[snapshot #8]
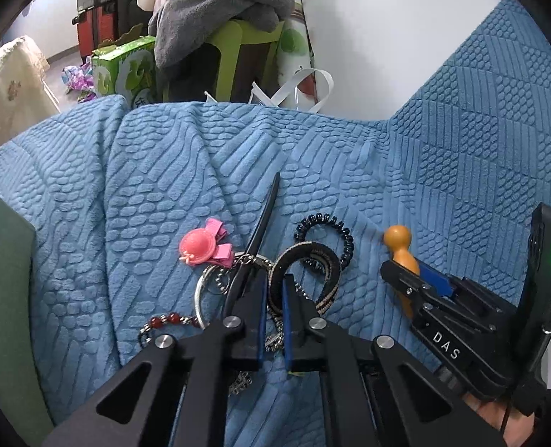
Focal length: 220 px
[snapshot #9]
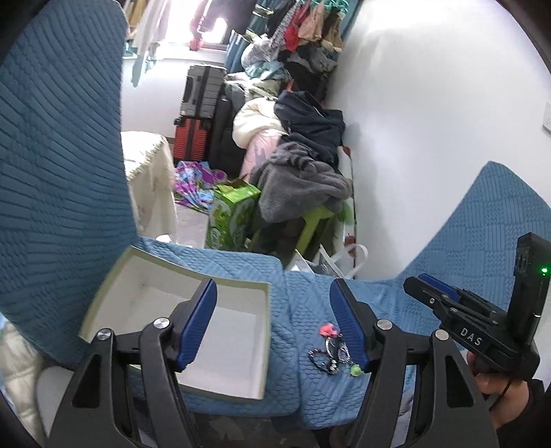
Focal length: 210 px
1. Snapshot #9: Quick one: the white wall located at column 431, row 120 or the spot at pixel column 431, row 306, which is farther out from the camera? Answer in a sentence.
As for the spot at pixel column 431, row 306 and the white wall located at column 431, row 120, the farther away is the white wall located at column 431, row 120.
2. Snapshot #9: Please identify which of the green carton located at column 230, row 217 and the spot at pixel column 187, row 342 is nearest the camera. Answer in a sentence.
Between the green carton located at column 230, row 217 and the spot at pixel column 187, row 342, the one more in the foreground is the spot at pixel column 187, row 342.
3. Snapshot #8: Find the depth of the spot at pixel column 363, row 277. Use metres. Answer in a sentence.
The estimated depth of the spot at pixel column 363, row 277 from the camera is 0.176 meters.
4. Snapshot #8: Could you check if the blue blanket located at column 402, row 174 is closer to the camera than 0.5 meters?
yes
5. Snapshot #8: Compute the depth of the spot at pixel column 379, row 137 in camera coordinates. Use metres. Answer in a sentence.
The camera sees the spot at pixel column 379, row 137 at a depth of 0.295 meters.
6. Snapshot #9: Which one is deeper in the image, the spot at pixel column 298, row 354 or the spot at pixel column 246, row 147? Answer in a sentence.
Comparing the spot at pixel column 246, row 147 with the spot at pixel column 298, row 354, the object at greater depth is the spot at pixel column 246, row 147.
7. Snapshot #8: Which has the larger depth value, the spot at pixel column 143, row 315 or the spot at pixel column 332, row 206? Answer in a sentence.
Between the spot at pixel column 143, row 315 and the spot at pixel column 332, row 206, the one lying at greater depth is the spot at pixel column 332, row 206.
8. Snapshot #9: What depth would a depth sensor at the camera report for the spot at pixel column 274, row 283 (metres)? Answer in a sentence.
From where the picture was taken, the spot at pixel column 274, row 283 is about 0.456 meters away.
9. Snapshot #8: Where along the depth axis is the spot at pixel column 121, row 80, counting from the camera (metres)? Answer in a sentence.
The estimated depth of the spot at pixel column 121, row 80 from the camera is 0.379 meters.
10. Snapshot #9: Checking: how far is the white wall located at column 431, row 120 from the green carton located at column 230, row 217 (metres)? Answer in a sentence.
The green carton located at column 230, row 217 lies at a distance from the white wall located at column 431, row 120 of about 0.861 meters.
